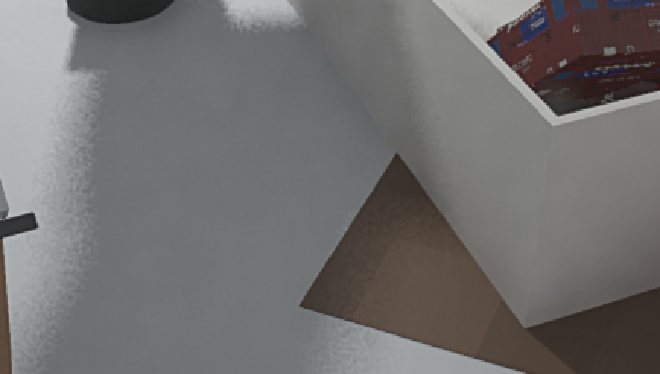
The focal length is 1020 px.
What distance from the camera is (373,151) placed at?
61.2 cm

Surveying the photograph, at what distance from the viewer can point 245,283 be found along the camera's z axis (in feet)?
1.73

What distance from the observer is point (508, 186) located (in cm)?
47.3

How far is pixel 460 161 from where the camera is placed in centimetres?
52.2

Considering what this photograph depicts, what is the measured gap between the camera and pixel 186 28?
2.407ft

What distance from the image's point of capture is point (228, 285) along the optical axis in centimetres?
52.5

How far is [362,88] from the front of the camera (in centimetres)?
64.3

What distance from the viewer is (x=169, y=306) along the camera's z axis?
0.51 m
